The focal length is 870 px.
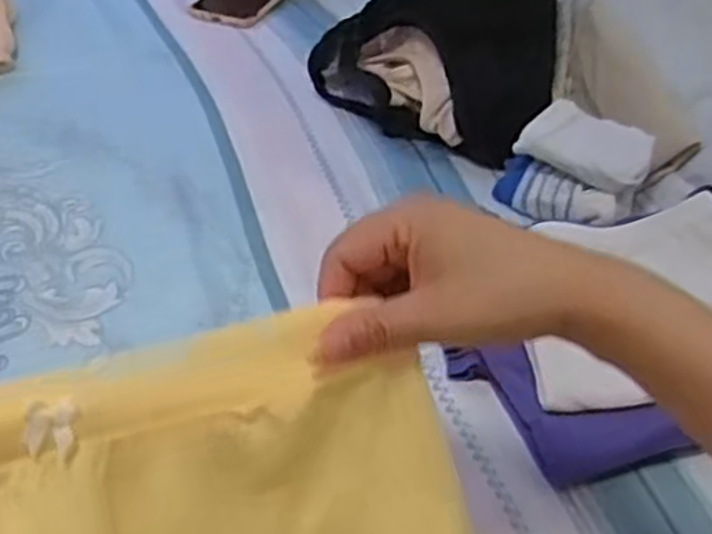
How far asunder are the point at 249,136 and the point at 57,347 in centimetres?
25.8

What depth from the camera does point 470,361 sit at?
56.2cm

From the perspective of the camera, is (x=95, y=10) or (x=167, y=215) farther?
(x=95, y=10)

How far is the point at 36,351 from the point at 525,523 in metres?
0.323

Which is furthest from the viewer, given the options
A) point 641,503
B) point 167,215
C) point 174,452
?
point 167,215

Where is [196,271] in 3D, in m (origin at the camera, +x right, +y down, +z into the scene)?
(-0.116, 0.003, 0.624)

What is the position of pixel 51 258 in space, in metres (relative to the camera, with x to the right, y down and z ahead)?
(-0.223, -0.007, 0.626)

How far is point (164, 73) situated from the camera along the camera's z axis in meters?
0.800

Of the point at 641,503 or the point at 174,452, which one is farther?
the point at 641,503

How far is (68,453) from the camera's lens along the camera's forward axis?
0.323 m

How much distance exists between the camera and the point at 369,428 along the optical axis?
1.234 ft

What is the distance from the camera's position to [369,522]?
38.1 centimetres

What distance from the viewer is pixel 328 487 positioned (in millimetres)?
378

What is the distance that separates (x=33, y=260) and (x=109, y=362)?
1.067 ft

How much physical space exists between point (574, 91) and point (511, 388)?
359 millimetres

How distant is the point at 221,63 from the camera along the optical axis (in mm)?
827

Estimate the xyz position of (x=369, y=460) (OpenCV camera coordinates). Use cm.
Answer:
(0.5, 8.3, 37.9)

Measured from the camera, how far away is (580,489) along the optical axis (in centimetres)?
51.2

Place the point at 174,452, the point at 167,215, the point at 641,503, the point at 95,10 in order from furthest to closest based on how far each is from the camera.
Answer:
the point at 95,10, the point at 167,215, the point at 641,503, the point at 174,452

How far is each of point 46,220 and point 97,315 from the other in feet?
0.359

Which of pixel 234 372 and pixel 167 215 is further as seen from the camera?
pixel 167 215

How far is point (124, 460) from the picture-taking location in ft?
1.099

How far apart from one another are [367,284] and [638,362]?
0.119 metres
